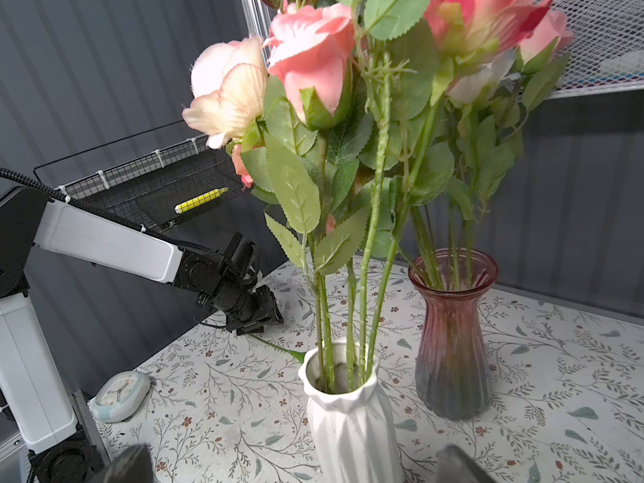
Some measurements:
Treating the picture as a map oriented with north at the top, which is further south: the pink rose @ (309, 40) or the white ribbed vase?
the white ribbed vase
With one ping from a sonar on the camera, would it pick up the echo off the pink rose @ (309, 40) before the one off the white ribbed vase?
yes
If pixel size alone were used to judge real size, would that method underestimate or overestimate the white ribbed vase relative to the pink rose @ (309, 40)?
underestimate
